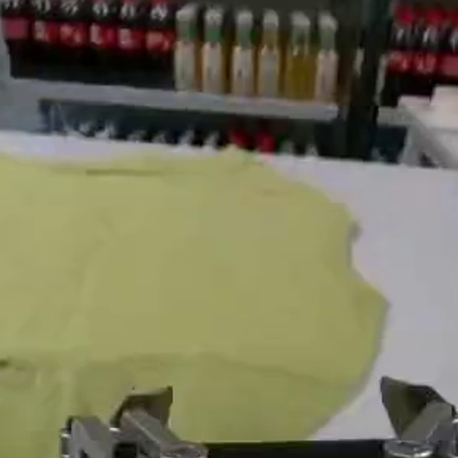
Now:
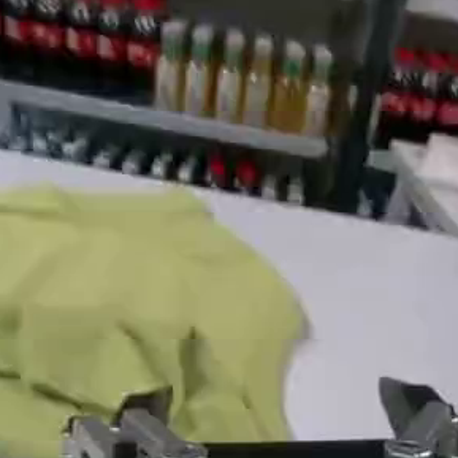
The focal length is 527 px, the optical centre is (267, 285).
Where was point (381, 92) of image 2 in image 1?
[385, 53]
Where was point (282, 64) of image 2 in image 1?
[290, 35]
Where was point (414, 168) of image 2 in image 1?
[422, 120]
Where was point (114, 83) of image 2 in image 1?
[138, 72]
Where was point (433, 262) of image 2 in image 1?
[446, 192]
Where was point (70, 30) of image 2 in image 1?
[93, 27]
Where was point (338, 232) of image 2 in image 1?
[364, 176]
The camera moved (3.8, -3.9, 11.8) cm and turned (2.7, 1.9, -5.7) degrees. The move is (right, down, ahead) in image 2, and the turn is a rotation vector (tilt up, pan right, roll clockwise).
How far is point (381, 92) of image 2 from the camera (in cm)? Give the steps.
Same point in image 1: (385, 53)
Lens distortion: small
Corrected for the turn = (385, 53) rotated by (-2.7, -1.9, 5.7) degrees = (385, 95)
Parallax in x = 385 - 381 = 4 px, too small to triangulate
Depth ≈ 114.0 cm
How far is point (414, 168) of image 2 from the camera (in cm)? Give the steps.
Same point in image 1: (422, 120)
Lens distortion: small
Corrected for the turn = (422, 120) rotated by (-2.7, -1.9, 5.7) degrees = (415, 163)
Parallax in y = 163 - 168 = -5 px, too small to triangulate
Depth ≈ 94.7 cm
